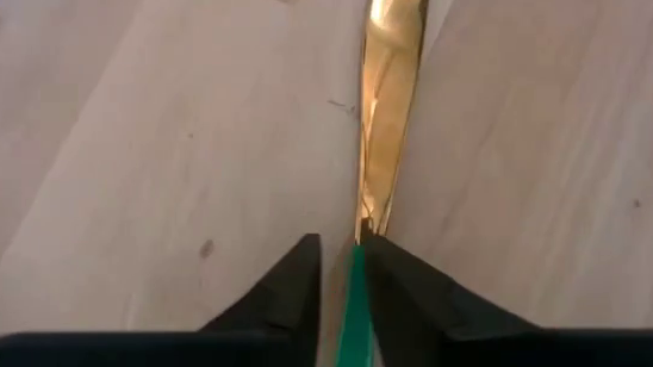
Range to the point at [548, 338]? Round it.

0.04 metres

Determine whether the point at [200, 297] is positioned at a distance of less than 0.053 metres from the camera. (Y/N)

N

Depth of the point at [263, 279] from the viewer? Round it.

0.07 metres

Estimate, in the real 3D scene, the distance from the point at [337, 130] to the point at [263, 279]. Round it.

0.06 metres

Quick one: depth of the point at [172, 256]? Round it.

0.12 metres

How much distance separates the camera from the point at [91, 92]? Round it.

0.12 metres

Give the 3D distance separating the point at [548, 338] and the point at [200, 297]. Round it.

0.10 metres

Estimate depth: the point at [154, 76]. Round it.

0.12 metres

